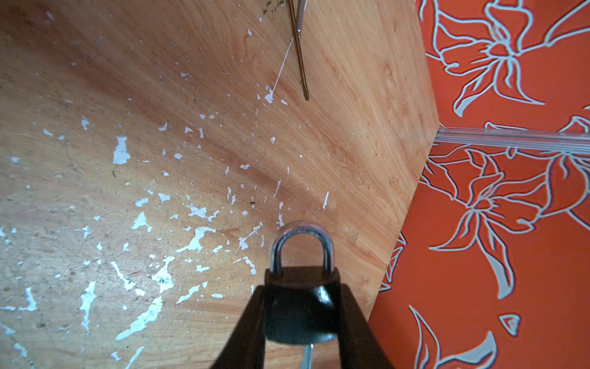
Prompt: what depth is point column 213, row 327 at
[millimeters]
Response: 235 millimeters.

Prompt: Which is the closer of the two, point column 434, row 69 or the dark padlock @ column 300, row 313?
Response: The dark padlock @ column 300, row 313.

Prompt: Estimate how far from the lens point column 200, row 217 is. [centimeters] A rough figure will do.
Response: 20 centimeters.

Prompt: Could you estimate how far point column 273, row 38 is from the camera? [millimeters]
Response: 220 millimeters.

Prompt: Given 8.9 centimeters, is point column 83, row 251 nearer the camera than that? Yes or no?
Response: No.

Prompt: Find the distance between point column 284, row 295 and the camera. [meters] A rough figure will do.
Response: 0.08 meters.

